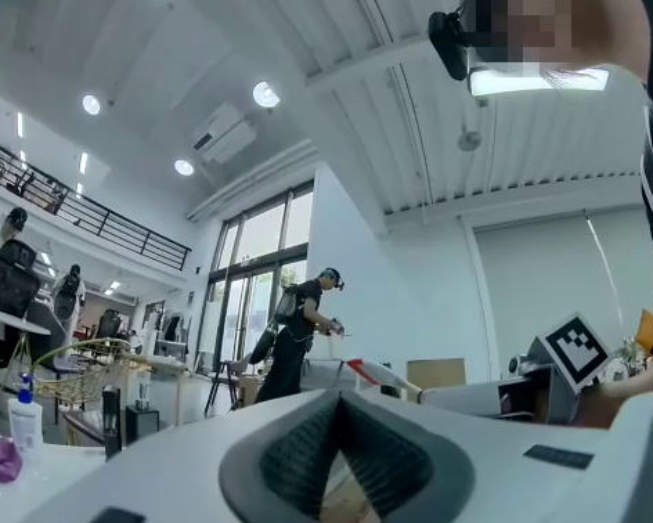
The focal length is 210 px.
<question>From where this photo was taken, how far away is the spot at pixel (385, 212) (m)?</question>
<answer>2.79 m, roughly.</answer>
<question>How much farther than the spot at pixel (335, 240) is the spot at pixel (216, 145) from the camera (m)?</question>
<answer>Around 1.19 m, I think.</answer>
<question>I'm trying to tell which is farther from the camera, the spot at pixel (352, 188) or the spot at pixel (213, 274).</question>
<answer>The spot at pixel (213, 274), I'd say.</answer>
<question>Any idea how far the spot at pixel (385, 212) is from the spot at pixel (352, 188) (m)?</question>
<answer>It's about 0.88 m.</answer>
